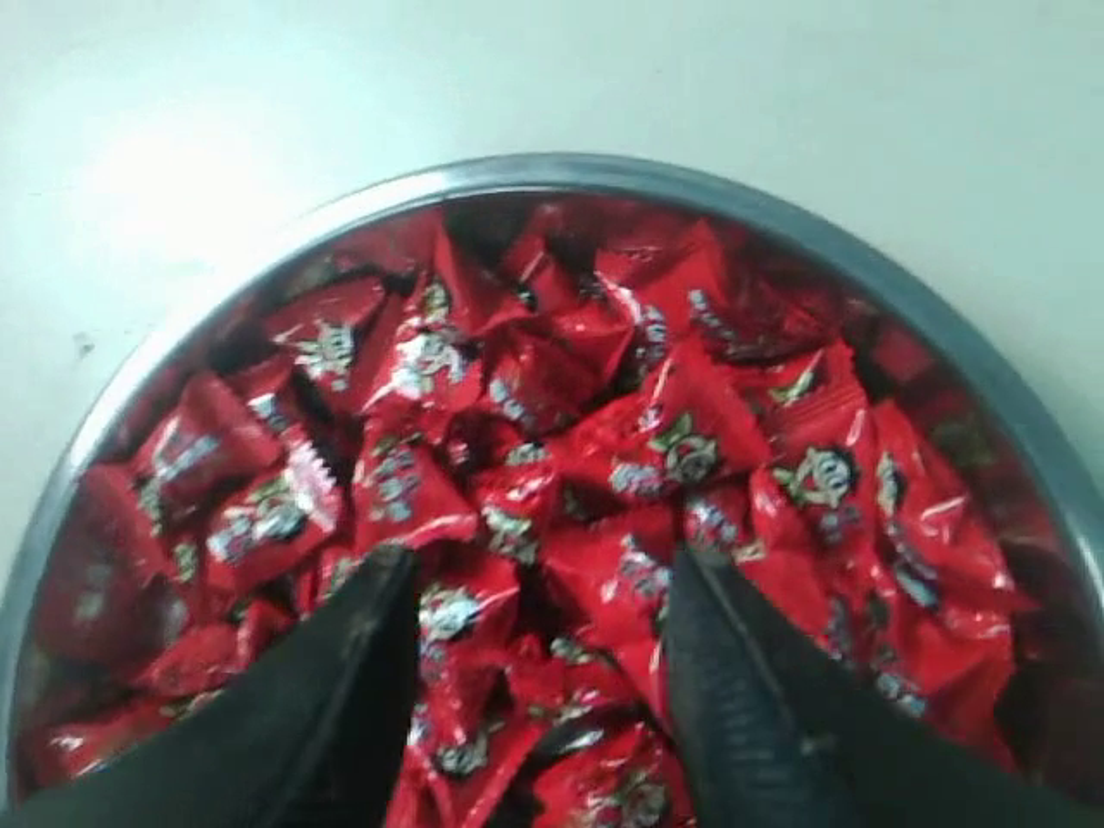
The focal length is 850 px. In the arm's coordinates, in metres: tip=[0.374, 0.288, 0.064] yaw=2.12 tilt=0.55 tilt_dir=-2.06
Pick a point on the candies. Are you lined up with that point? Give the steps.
Candies: pixel (664, 442)
Going straight down, the gripper lands at: (611, 572)
Error right in the picture ~ 0.009 m
Error up in the picture ~ 0.025 m
Picture right, in the arm's axes = (cos(yaw), sin(yaw)) = (cos(2.12), sin(2.12)) = (-0.522, 0.853)
Picture up, in the arm's axes = (-sin(yaw), cos(yaw)) = (-0.853, -0.522)
Move = error right * picture right + error up * picture up = 0.009 * (-0.522, 0.853) + 0.025 * (-0.853, -0.522) = (-0.026, -0.005) m
New position = tip + move = (0.374, 0.288) + (-0.026, -0.005) = (0.348, 0.283) m
Distance to move = sqrt((-0.026)**2 + (-0.005)**2) = 0.026 m
Lined up (within 0.02 m)? 0.026 >= 0.02, so no
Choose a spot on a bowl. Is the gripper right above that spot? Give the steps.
Bowl: pixel (570, 171)
Going straight down, the gripper lands at: (611, 572)
Error right in the picture ~ -0.010 m
Error up in the picture ~ 0.081 m
Picture right, in the arm's axes = (cos(yaw), sin(yaw)) = (cos(2.12), sin(2.12)) = (-0.522, 0.853)
Picture up, in the arm's axes = (-sin(yaw), cos(yaw)) = (-0.853, -0.522)
Move = error right * picture right + error up * picture up = -0.010 * (-0.522, 0.853) + 0.081 * (-0.853, -0.522) = (-0.064, -0.051) m
New position = tip + move = (0.374, 0.288) + (-0.064, -0.051) = (0.310, 0.237) m
Distance to move = sqrt((-0.064)**2 + (-0.051)**2) = 0.082 m
Lined up (within 0.02 m)? 0.082 >= 0.02, so no
